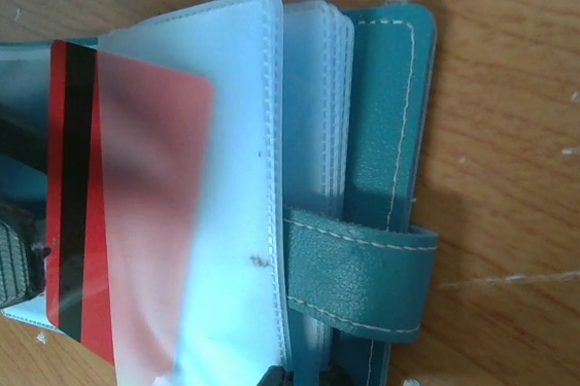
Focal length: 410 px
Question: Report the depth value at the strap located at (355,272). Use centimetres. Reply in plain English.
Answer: Looking through the camera, the strap located at (355,272) is about 7.8 cm away.

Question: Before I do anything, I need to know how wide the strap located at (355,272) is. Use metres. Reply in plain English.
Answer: The width of the strap located at (355,272) is 0.029 m.

